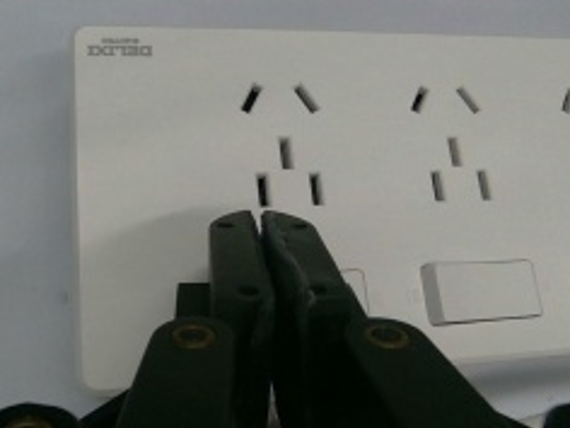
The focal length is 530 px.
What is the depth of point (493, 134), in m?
0.13
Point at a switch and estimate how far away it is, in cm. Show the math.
Location: (477, 291)
Edges: (478, 261), (483, 319)
Span in pixels = √((483 - 478)² + (319 - 261)²) = 58 px
Physical span ≈ 1.4 cm
Depth = focal length × physical span / span in pixels = 530 × 1.4 / 58 = 12.8 cm
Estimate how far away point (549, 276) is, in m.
0.13
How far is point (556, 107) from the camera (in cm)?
13.9
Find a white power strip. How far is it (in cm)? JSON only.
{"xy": [505, 168], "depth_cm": 13.2}
